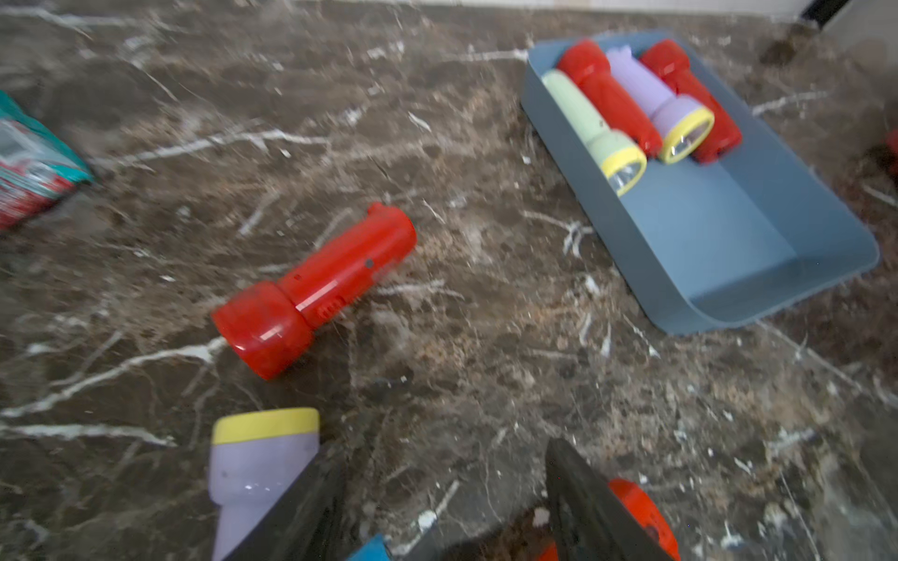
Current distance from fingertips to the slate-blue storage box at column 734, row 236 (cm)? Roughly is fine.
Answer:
Approx. 32 centimeters
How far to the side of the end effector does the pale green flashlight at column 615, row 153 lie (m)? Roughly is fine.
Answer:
Right: 0.13 meters
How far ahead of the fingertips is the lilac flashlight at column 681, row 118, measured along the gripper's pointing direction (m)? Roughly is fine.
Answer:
Approx. 0.23 meters
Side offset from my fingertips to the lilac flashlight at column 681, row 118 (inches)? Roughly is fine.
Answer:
Right: 8 inches
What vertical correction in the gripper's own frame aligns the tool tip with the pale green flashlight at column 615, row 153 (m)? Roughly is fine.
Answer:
Up: 0.06 meters
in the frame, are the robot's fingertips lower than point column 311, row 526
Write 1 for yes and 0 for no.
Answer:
0
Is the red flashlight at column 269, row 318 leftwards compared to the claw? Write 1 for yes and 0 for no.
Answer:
1
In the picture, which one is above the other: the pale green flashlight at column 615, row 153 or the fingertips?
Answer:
The pale green flashlight at column 615, row 153
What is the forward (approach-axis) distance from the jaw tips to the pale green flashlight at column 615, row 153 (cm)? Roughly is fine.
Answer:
Approx. 19 centimeters
